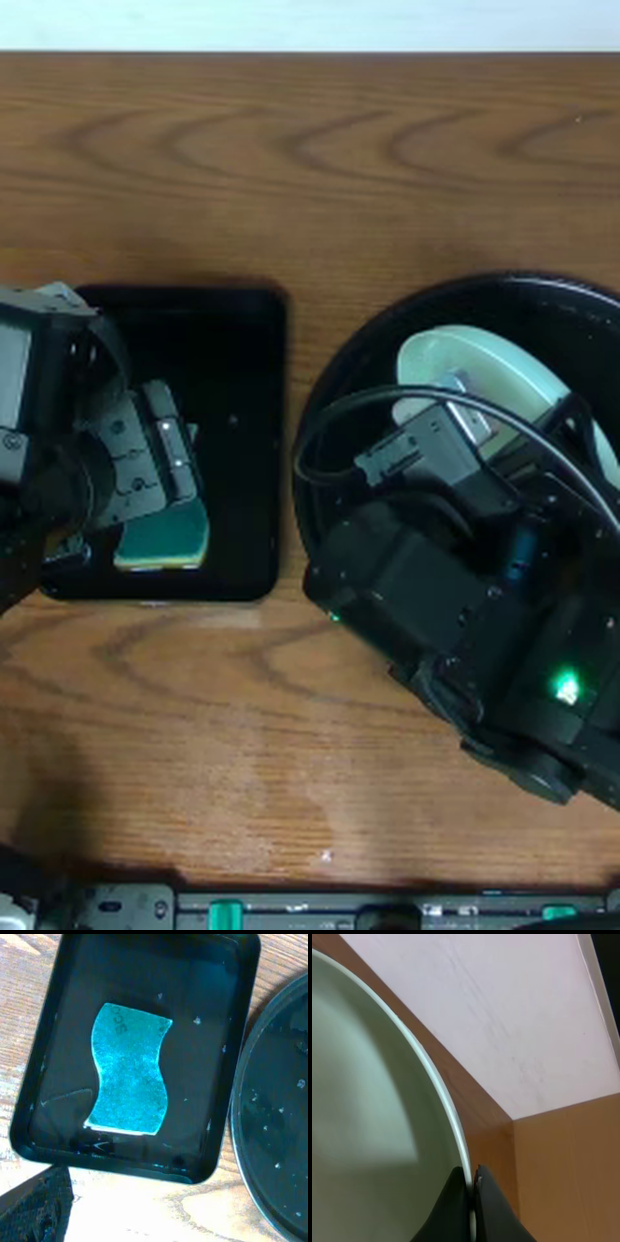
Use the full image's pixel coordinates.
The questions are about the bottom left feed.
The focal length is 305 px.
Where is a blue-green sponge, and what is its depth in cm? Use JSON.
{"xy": [131, 1068], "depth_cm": 30.2}
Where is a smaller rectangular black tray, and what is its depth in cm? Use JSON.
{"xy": [203, 1046], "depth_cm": 33.1}
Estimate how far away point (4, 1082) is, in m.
0.282
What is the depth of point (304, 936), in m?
0.375
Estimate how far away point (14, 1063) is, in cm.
28.5
